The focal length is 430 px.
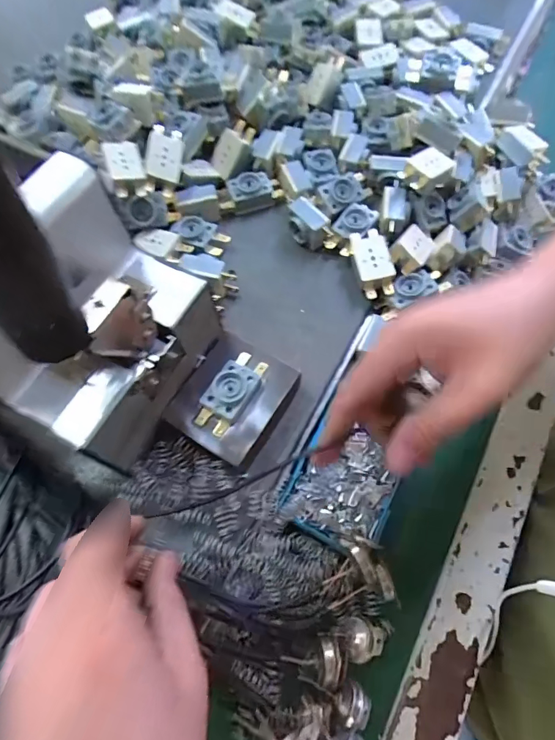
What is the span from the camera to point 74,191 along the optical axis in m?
0.229

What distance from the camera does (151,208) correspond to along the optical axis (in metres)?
0.359

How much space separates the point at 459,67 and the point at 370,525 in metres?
0.436

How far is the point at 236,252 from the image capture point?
14.79 inches

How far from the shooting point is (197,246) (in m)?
0.364

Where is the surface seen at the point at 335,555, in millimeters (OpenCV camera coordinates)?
(39, 124, 289)

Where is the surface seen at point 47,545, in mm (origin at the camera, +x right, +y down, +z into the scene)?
(-141, 107, 264)

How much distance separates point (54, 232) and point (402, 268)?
25.1 centimetres

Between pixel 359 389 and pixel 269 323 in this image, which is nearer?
pixel 359 389

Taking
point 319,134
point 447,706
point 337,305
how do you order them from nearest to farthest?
point 447,706 → point 337,305 → point 319,134

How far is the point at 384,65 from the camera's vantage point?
445 millimetres

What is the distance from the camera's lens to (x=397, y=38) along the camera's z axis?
461 millimetres

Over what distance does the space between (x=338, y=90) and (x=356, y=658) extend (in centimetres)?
48.0

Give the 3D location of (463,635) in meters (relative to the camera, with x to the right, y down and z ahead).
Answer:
(0.122, 0.175, 0.284)

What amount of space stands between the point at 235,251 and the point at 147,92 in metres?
0.148

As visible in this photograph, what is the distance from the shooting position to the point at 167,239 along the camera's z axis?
0.363 metres

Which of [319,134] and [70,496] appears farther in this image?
[319,134]

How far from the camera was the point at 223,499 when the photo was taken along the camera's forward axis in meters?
0.289

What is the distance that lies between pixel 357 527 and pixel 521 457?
0.143 metres

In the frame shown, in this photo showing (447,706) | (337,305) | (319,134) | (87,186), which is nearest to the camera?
(87,186)

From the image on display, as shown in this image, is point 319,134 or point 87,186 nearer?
point 87,186

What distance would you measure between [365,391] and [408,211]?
219 millimetres

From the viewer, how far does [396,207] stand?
363mm
